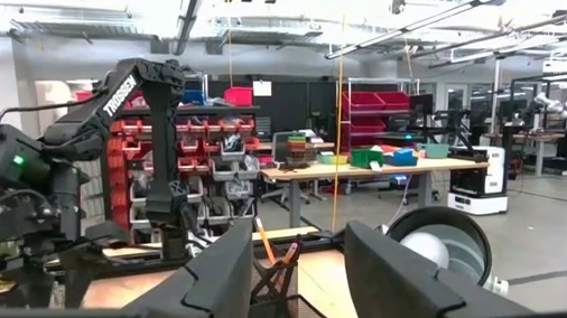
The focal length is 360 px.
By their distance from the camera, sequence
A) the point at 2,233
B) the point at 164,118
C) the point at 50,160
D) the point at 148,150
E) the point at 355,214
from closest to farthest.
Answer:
the point at 2,233
the point at 50,160
the point at 164,118
the point at 148,150
the point at 355,214

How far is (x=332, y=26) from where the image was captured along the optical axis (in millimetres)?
5239

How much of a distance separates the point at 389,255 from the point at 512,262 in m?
3.330

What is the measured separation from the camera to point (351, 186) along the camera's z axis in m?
4.966

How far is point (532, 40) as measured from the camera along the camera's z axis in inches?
221.10

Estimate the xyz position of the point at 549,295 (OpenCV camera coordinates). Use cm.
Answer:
(166.2, 85.6, 232.8)

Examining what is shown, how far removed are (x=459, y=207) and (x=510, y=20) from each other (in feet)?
9.715

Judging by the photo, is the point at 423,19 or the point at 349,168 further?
the point at 423,19

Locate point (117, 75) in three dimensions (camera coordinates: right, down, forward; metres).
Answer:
(-0.279, -0.139, 0.595)

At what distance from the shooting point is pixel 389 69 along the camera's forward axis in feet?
18.450

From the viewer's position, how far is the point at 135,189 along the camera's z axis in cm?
224.2

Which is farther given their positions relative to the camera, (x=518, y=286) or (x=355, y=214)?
(x=355, y=214)

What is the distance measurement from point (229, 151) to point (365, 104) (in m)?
3.238

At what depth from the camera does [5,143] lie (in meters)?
0.400

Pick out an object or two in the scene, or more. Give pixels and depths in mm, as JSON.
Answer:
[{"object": "table", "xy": [332, 283], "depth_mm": 666}]

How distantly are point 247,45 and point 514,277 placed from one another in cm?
418.2

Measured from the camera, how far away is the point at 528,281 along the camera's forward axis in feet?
8.266

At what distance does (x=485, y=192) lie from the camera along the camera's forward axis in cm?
403.1
